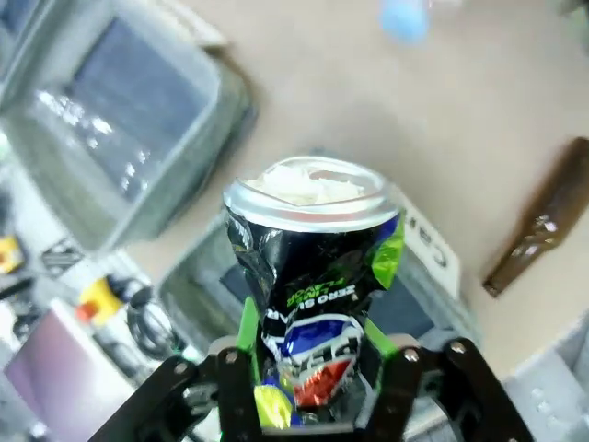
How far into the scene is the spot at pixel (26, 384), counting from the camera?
61.0 centimetres
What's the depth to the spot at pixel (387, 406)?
8.4 centimetres
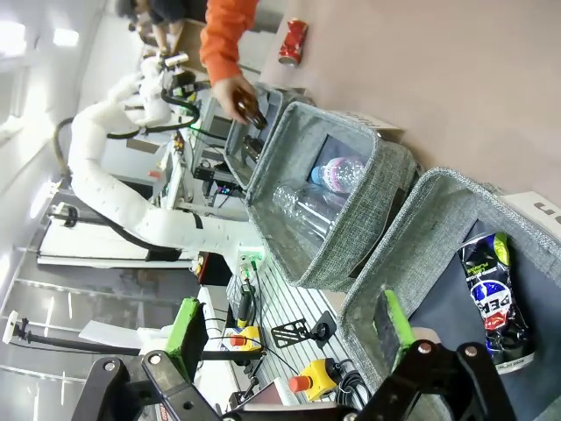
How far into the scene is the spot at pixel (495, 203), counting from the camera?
22.0 centimetres
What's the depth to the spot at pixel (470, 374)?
8.7 centimetres
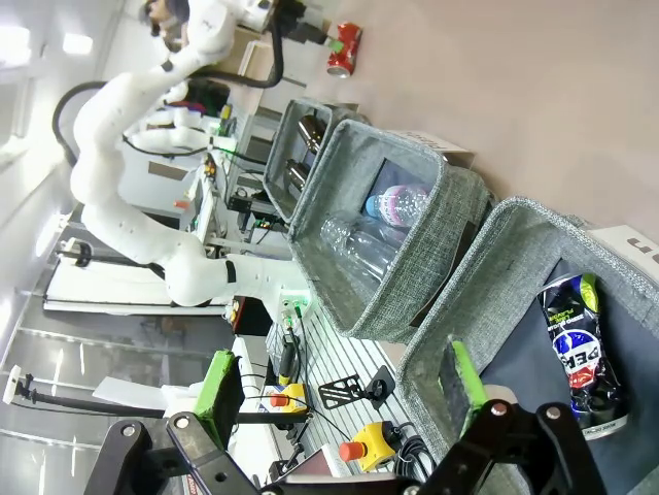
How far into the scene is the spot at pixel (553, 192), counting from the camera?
32.3 centimetres
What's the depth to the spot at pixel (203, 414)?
10.8 centimetres
